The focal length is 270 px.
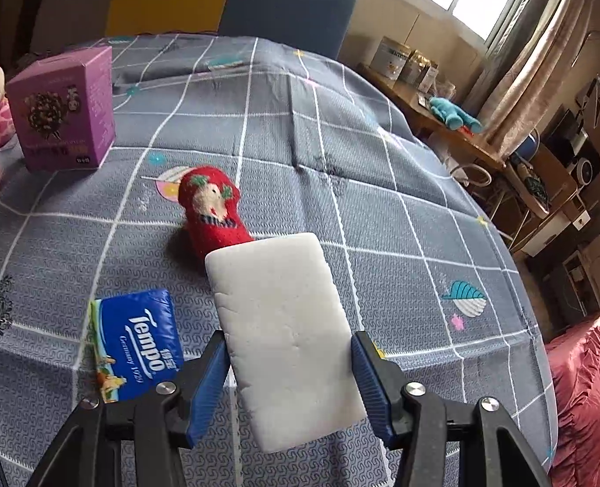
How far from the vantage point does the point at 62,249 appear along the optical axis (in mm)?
156

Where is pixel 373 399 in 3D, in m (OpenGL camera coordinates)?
(0.026, -0.054, -0.080)

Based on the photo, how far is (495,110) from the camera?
0.961 m

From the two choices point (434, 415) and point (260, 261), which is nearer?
point (434, 415)

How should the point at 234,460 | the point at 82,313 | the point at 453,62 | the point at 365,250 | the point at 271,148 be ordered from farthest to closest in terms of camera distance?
1. the point at 453,62
2. the point at 271,148
3. the point at 365,250
4. the point at 82,313
5. the point at 234,460

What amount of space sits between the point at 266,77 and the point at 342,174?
8.56 inches

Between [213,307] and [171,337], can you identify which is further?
[213,307]

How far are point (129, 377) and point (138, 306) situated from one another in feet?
0.139

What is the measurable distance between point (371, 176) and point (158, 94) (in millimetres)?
358

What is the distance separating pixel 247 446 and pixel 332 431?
6.5 cm

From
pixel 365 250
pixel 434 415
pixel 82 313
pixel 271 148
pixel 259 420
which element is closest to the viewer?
pixel 434 415

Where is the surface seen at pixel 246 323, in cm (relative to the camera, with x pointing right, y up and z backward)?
(-2.3, -3.4, -10.9)

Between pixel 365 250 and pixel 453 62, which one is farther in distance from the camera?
pixel 453 62

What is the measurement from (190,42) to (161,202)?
0.547 metres

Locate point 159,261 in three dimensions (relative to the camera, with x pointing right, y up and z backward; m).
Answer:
(-0.105, -0.012, -0.183)

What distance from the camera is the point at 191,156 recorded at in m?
0.261

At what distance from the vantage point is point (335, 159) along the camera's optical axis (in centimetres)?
33.5

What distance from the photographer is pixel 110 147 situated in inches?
9.34

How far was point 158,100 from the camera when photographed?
337 mm

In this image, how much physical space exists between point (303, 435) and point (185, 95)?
0.451m

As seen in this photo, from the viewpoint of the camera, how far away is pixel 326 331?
114mm

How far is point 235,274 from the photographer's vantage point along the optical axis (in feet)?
0.384

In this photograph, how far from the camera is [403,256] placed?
27.5 cm
